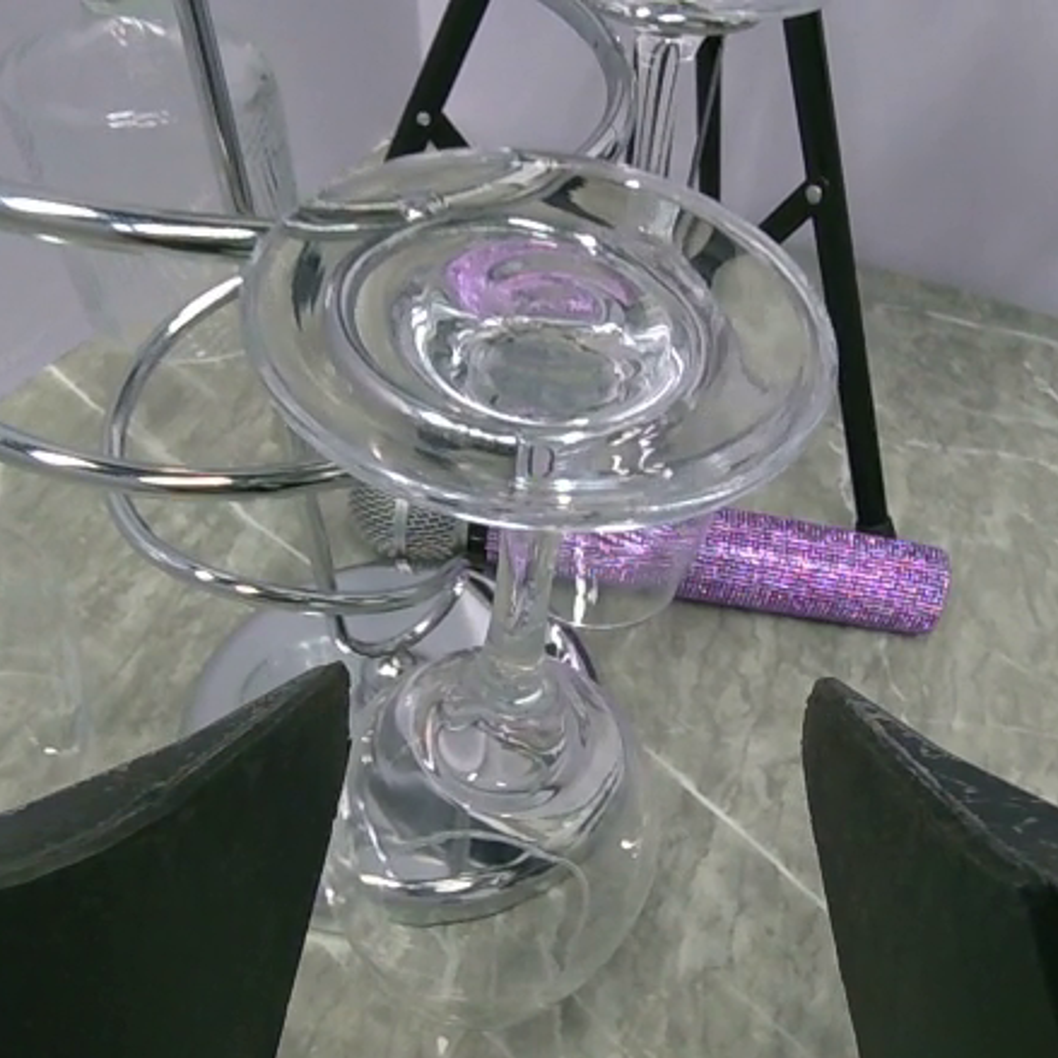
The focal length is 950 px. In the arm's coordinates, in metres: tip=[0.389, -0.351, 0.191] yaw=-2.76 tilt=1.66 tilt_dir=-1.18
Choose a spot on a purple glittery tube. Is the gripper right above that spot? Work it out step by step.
Purple glittery tube: pixel (767, 565)
Where the gripper would land: (573, 696)
Gap right in the image ≈ 0.072 m
Gap up in the image ≈ 0.176 m
Image right, in the arm's axes = (cos(yaw), sin(yaw)) = (cos(-2.76), sin(-2.76)) = (-0.928, -0.372)
Image up, in the arm's axes = (-sin(yaw), cos(yaw)) = (0.372, -0.928)
Move = gap right * image right + gap up * image up = 0.072 * (-0.928, -0.372) + 0.176 * (0.372, -0.928) = (-0.001, -0.190) m
New position = tip + move = (0.389, -0.351) + (-0.001, -0.190) = (0.388, -0.541) m
Length of the move = sqrt((-0.001)^2 + (-0.190)^2) = 0.190 m
Lined up (within 0.02 m)? 0.190 >= 0.02, so no
